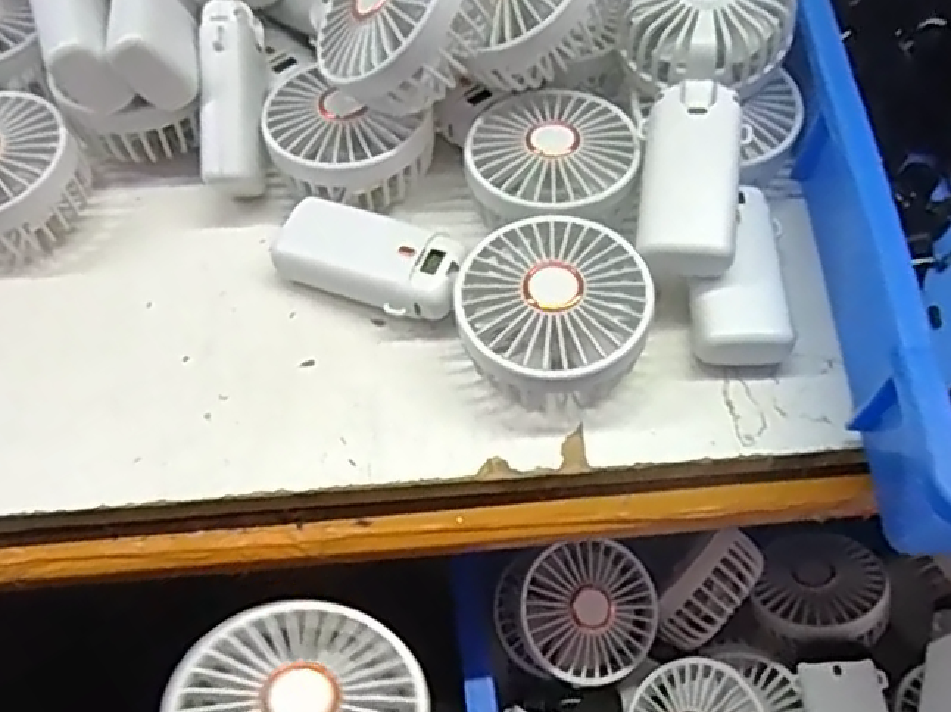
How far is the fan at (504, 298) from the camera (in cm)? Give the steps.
Edge pixels: (304, 198), (630, 369)
Actual size ≈ 17.5 cm
Size in the image = √((630 − 304)² + (369 − 198)²) = 368 px
Focal length ≈ 830 px
Depth = focal length × actual size / size in the image = 830 × 17.5 / 368 = 39.5 cm
